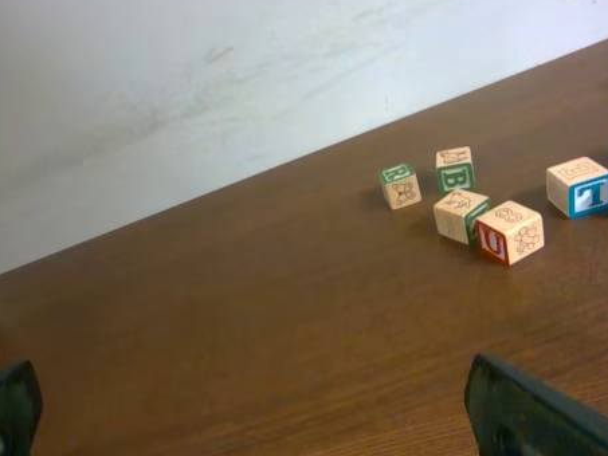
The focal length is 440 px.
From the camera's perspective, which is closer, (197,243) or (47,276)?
(197,243)

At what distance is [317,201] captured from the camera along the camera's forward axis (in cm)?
50.1

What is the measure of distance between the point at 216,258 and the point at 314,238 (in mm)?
113

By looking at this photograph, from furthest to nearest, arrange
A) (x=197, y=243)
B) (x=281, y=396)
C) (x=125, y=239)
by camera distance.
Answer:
(x=125, y=239) → (x=197, y=243) → (x=281, y=396)

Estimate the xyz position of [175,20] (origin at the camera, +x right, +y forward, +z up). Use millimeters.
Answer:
(-157, 512, 252)

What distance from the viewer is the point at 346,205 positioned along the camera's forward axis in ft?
1.56

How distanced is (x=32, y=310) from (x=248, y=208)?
303mm

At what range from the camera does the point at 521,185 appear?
1.331 feet

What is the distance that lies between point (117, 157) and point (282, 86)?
0.25m

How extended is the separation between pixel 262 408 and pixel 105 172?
0.44 meters

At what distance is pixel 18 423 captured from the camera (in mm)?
80

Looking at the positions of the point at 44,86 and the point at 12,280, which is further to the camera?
the point at 12,280

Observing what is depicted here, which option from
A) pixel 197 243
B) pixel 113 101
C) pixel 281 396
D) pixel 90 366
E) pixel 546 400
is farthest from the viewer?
pixel 113 101

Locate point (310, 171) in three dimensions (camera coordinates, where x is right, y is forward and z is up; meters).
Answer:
(0.007, 0.575, 0.075)

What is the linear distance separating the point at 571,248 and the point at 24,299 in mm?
610

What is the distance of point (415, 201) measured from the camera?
0.43m

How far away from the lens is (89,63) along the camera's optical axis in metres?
0.52

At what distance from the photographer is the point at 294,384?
0.30 metres

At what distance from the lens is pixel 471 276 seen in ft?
1.10

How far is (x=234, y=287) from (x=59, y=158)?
1.157 feet

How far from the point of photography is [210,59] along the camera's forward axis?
53.9cm

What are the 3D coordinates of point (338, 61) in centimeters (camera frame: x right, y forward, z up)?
(4.3, 56.3, 21.4)

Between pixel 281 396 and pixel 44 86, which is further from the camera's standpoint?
pixel 44 86
